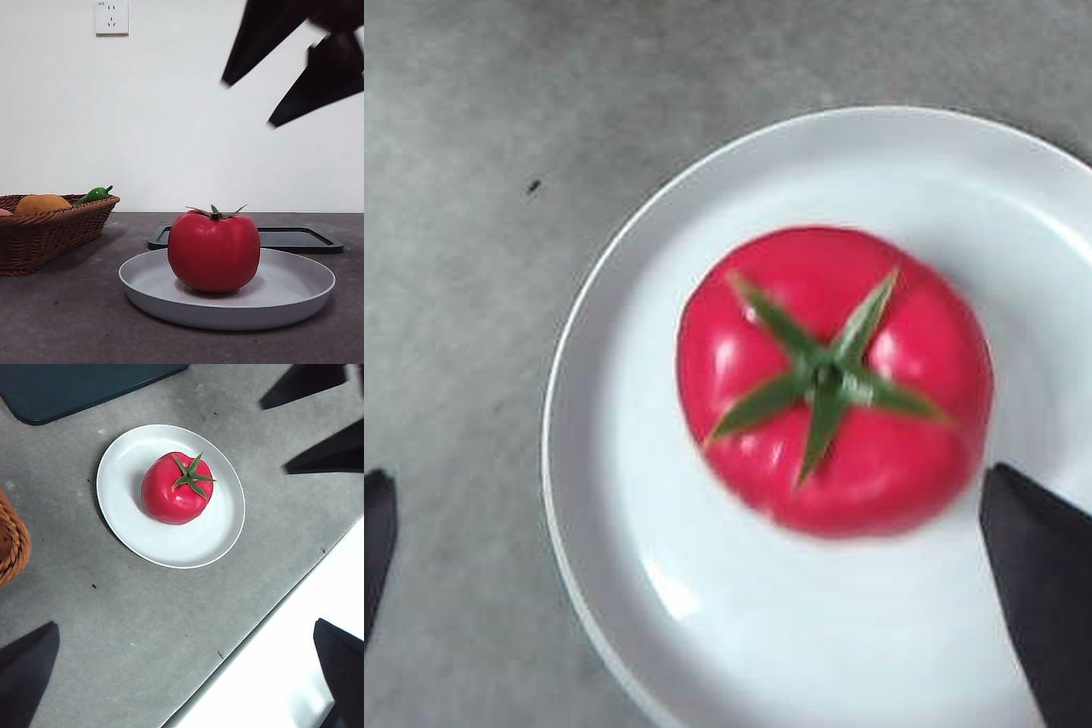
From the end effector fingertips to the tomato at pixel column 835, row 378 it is ninety-nine millimetres.
